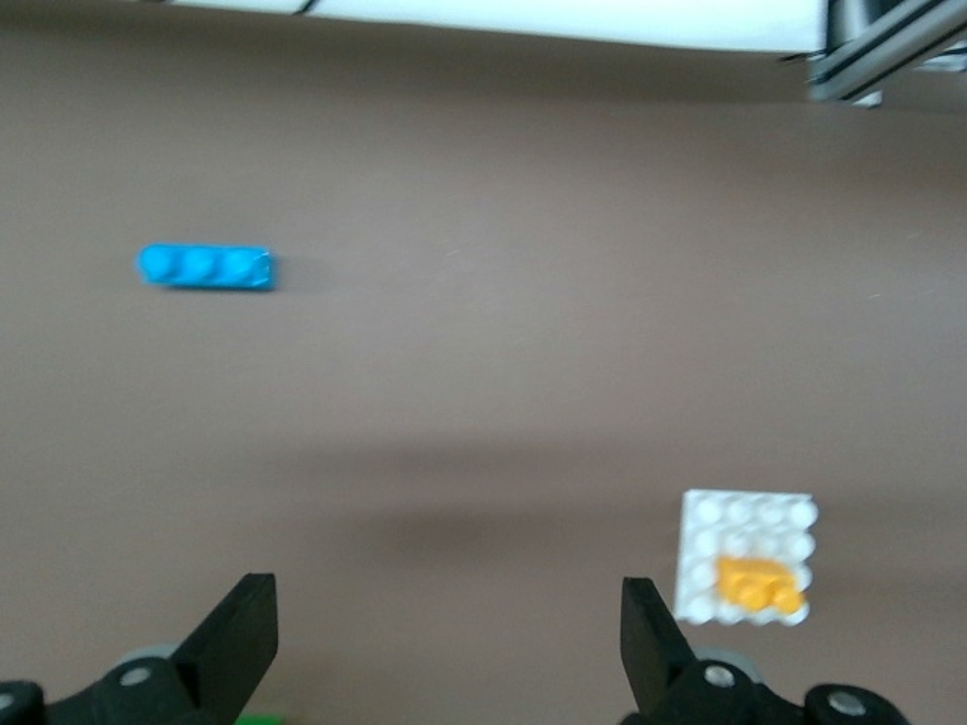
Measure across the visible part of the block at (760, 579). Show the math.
Real size ≈ 5.0 cm
Endpoints: (760, 558), (760, 612)
Apparent size = 612 − 558 = 54 px
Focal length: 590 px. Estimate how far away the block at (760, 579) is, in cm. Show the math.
Distance from the camera = focal length × real size / apparent size = 590 × 5.0 / 54 = 54.6 cm
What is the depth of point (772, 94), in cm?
56.4
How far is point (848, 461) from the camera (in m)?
0.591
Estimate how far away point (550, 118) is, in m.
0.544
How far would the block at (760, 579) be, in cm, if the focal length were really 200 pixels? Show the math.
Distance from the camera = focal length × real size / apparent size = 200 × 5.0 / 54 = 18.5 cm
